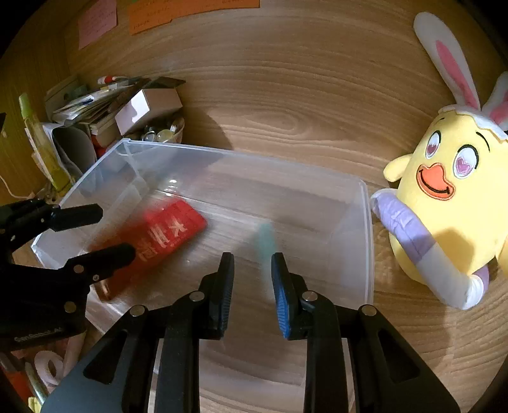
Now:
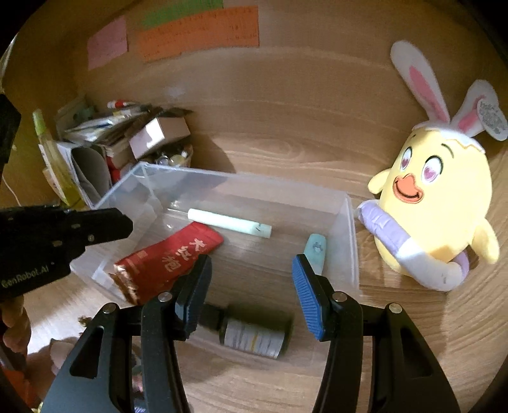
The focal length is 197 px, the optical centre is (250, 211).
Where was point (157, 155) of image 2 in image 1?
[144, 130]
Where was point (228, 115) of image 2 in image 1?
[224, 85]
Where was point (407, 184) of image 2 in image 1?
[435, 175]
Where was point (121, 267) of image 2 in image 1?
hidden
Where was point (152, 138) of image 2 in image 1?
[137, 112]
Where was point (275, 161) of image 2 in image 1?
[278, 138]
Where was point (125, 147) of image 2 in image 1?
[111, 123]
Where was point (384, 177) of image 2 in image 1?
[403, 163]
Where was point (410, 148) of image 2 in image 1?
[438, 133]
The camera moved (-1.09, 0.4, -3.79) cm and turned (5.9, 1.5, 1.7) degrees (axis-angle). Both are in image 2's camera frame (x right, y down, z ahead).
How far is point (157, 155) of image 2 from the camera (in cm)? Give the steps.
In image 1: (144, 130)
Lens distortion: too large to triangulate
Depth ≈ 27.0 cm
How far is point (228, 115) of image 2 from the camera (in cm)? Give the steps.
In image 1: (224, 85)
Lens distortion: too large to triangulate
Depth ≈ 26.6 cm
